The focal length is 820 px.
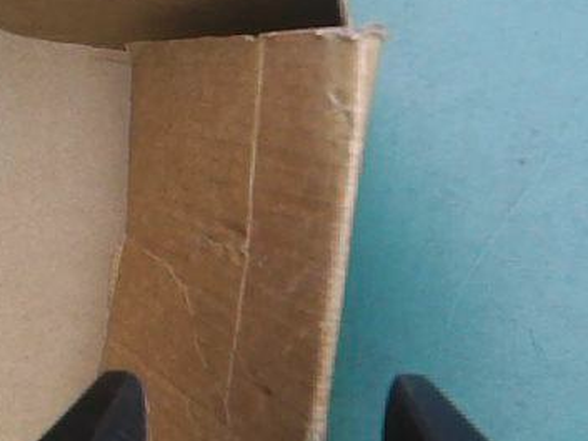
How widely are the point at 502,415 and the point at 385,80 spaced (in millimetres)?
109

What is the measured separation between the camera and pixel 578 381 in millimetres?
255

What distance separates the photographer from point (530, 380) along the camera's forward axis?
0.840 ft

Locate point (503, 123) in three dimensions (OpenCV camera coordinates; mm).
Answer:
(64, -29, 254)

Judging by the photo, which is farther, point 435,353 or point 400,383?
point 435,353

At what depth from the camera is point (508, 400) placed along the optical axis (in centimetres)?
25.7

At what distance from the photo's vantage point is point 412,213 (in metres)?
0.257

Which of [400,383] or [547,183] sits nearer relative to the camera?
[400,383]

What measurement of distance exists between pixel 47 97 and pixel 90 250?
0.165 feet

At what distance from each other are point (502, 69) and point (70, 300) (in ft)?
0.497

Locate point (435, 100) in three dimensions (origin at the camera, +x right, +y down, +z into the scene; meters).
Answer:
(0.043, -0.037, 0.255)

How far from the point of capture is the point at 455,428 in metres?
0.102

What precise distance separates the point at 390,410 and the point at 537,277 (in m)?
0.154

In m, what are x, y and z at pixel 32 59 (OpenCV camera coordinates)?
(-0.082, -0.051, 0.256)

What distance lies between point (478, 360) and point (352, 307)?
42 millimetres

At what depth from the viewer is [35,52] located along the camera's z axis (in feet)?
0.839

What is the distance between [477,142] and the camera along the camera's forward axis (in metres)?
0.255

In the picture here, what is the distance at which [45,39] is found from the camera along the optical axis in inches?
10.01

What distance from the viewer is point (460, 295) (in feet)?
0.842

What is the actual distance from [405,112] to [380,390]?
3.42 inches

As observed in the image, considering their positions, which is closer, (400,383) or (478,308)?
(400,383)
